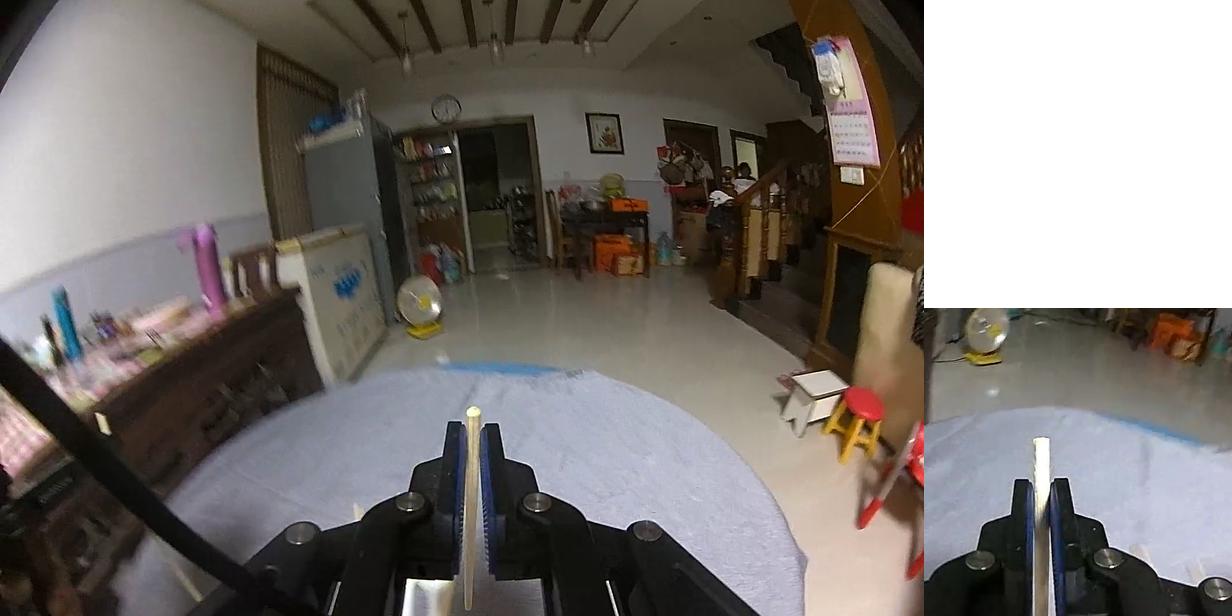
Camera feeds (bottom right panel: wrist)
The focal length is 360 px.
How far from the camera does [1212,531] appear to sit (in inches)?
19.72

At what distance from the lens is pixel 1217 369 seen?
4092 millimetres

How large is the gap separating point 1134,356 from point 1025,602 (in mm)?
3762

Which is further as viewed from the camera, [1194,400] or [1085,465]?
[1194,400]

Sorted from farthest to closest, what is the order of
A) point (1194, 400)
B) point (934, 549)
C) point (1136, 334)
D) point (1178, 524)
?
point (1136, 334) → point (1194, 400) → point (1178, 524) → point (934, 549)

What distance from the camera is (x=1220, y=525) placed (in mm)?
514

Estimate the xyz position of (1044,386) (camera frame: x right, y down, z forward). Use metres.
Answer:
(-0.227, -0.510, 2.399)

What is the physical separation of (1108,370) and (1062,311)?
200.6 cm

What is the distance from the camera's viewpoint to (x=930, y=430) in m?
0.54

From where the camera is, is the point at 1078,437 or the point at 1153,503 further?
the point at 1078,437

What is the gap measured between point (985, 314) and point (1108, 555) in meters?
2.61

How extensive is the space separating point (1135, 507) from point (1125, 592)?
17.64 inches

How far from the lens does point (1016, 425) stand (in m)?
0.62

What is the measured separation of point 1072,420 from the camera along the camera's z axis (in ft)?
2.26

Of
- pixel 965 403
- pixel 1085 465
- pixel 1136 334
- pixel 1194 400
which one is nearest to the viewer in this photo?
pixel 1085 465

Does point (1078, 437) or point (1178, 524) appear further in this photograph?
point (1078, 437)

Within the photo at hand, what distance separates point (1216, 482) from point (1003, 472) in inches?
14.66

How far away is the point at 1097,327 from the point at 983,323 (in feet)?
7.57

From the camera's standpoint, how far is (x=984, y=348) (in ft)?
8.26

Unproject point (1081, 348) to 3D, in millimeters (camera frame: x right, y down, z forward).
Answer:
(43, -1111, 3408)

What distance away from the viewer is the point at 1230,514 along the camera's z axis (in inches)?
21.35

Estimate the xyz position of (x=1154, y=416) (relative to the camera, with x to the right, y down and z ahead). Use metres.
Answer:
(0.530, -0.298, 2.414)

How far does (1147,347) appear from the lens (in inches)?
162.54
